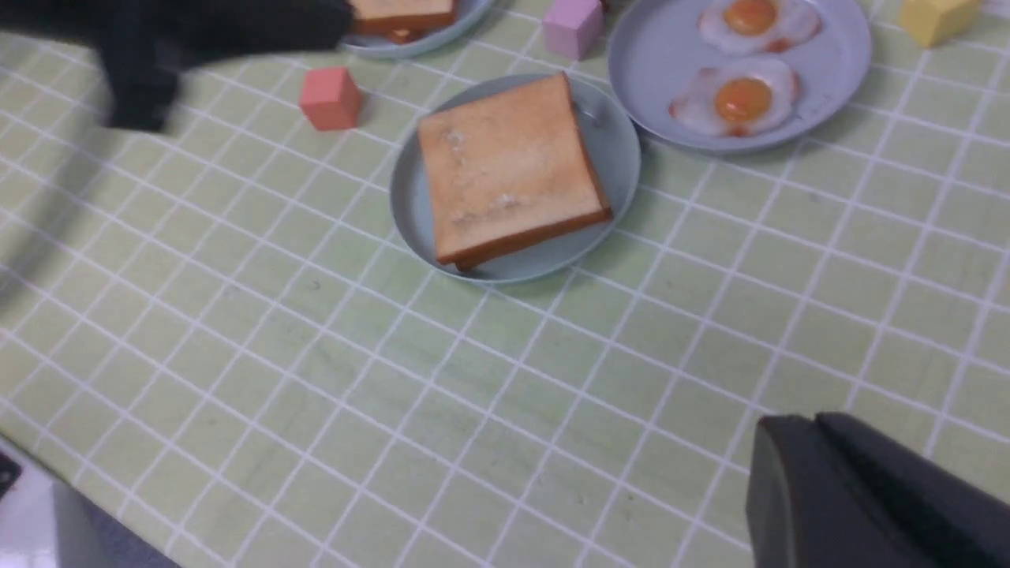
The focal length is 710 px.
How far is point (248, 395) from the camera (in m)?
0.521
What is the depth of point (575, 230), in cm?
51.4
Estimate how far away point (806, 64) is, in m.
0.536
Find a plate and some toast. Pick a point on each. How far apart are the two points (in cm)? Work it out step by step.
Plate: at (608, 132), depth ~ 54.6 cm
Toast: at (514, 180), depth ~ 49.9 cm
Offset in the image plane ~ 8.4 cm
Depth offset = 54.6 - 49.9 = 4.7 cm
Distance = sqrt(offset in the image plane**2 + depth offset**2) = sqrt(8.4**2 + 4.7**2) = 9.6 cm
